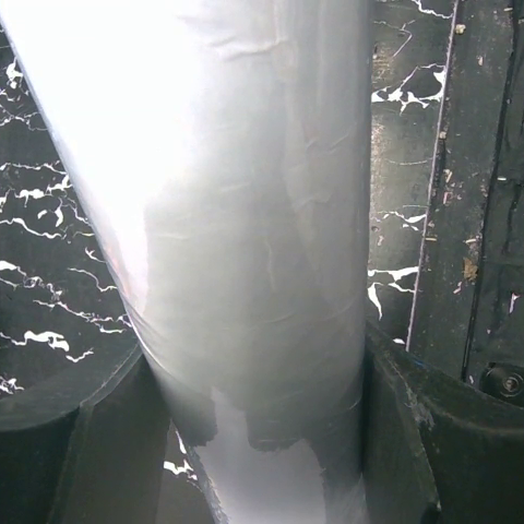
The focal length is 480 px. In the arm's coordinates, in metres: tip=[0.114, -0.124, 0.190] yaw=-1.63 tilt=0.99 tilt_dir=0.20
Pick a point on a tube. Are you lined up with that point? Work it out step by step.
Tube: pixel (219, 218)
Where the gripper would land if it went straight down: (362, 308)
Error right in the image ≈ 0.022 m (measured parallel to the ground, though from here the point appears left of the landing spot)
Error up in the image ≈ 0.021 m
Image right, in the arm's axes = (cos(yaw), sin(yaw)) = (cos(-1.63), sin(-1.63)) = (-0.059, -0.998)
Image up, in the arm's axes = (-sin(yaw), cos(yaw)) = (0.998, -0.059)
Move = error right × image right + error up × image up = 0.022 × (-0.059, -0.998) + 0.021 × (0.998, -0.059) = (0.020, -0.023) m
New position = tip + move = (0.114, -0.124) + (0.020, -0.023) = (0.134, -0.147) m
Length of the move = √(0.020² + (-0.023)²) = 0.030 m
Lined up (within 0.02 m)? 0.030 ≥ 0.02, so no
